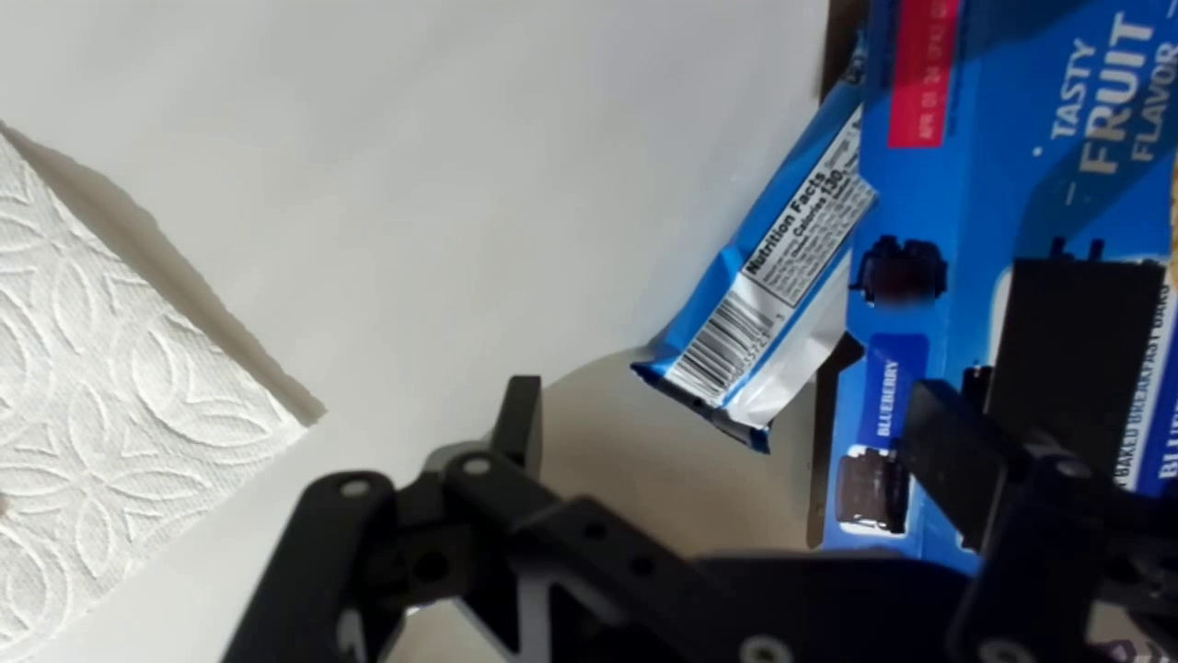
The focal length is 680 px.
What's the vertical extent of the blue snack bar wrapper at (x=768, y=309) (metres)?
0.031 metres
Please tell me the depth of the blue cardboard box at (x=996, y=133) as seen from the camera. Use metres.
0.171 metres
